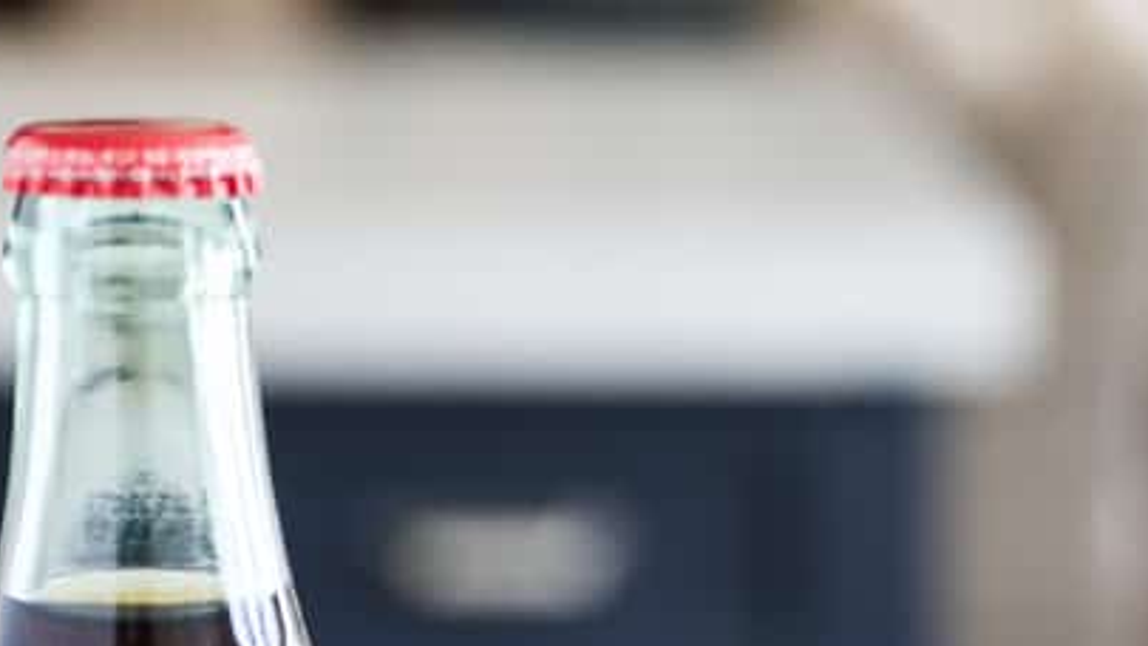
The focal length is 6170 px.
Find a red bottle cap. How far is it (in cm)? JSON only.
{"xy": [131, 157], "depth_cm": 70.0}
